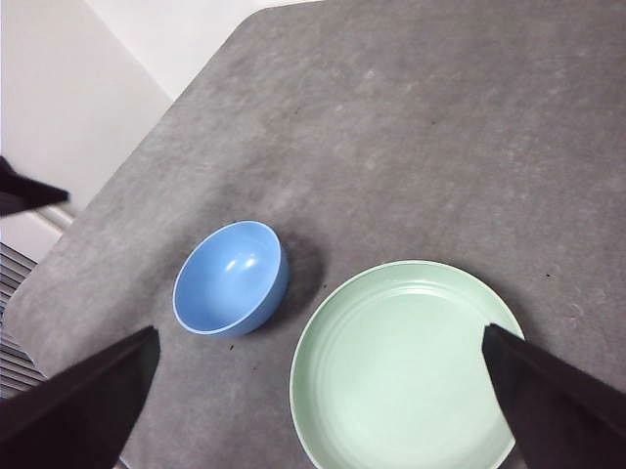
Is the point at x=582, y=107 more distant from the camera than 29 cm?
A) Yes
B) No

A)

Which sits closer to the camera, the point at x=290, y=372 or the point at x=245, y=163, in this frame?
A) the point at x=245, y=163
B) the point at x=290, y=372

B)

What distance separates the point at x=199, y=442 from the camera?
A) 43.7 cm
B) 77.1 cm

A)

How do the point at x=283, y=128 and the point at x=369, y=131 compare, which is closer to the camera?
A) the point at x=369, y=131
B) the point at x=283, y=128

A)

At what distance from the camera does the point at x=172, y=220 appear?
A) 33.5 cm
B) 67.7 cm
C) 96.4 cm
D) 47.6 cm

B)

I'm wondering how far the point at x=199, y=442 is from the point at x=369, y=131.
A) 42.1 cm
B) 88.1 cm

A)

What's the length of the vector from the point at x=283, y=128 to the point at x=172, y=220?
A) 61.4 cm
B) 43.8 cm
C) 31.2 cm
D) 22.2 cm

D)

